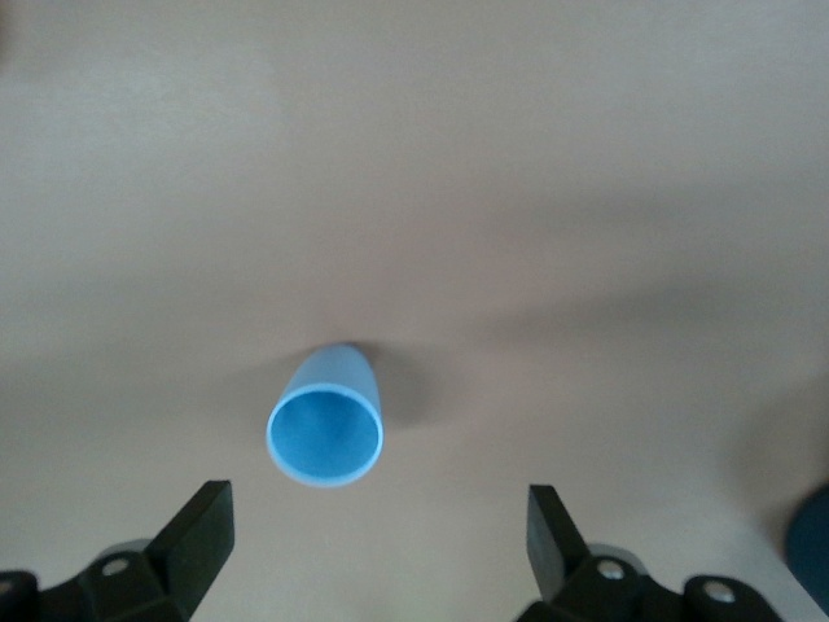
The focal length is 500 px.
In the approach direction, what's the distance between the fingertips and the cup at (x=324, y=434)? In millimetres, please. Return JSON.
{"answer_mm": 230}
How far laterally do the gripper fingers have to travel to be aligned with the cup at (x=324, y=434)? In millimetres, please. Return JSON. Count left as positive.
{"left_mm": 61}
